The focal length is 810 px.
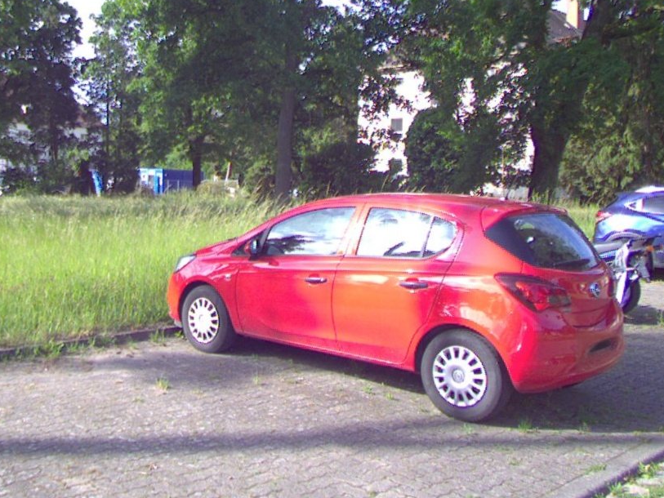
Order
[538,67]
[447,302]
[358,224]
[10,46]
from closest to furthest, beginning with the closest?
[447,302]
[358,224]
[538,67]
[10,46]

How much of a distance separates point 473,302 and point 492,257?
0.32 m

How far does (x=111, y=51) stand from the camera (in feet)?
163

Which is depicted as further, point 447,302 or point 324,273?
point 324,273

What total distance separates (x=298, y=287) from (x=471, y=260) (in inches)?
57.1

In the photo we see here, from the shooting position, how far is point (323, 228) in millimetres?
8292

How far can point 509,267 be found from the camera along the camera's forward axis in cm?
581

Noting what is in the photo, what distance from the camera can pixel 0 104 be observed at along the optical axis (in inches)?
1945

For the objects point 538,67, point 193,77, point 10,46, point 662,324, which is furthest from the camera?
point 10,46

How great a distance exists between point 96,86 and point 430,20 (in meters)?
29.5

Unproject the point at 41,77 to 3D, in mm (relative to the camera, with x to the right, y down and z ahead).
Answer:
(-18495, -10529, 49149)

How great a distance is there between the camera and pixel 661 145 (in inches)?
2068

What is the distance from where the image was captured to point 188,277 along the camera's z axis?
7.48 m

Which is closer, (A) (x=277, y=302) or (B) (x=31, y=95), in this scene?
(A) (x=277, y=302)

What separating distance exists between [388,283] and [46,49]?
50078mm

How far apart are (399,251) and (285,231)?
53.2 inches

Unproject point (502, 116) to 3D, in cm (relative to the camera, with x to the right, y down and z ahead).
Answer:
(717, -555, 3706)

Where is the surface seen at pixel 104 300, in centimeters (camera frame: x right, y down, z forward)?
(-225, 52, 791)

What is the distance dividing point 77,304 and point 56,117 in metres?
45.5

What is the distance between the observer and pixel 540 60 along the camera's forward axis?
1344 inches

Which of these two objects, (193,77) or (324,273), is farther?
(193,77)

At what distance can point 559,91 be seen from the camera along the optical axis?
1314 inches

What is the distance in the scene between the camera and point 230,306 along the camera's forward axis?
7137mm
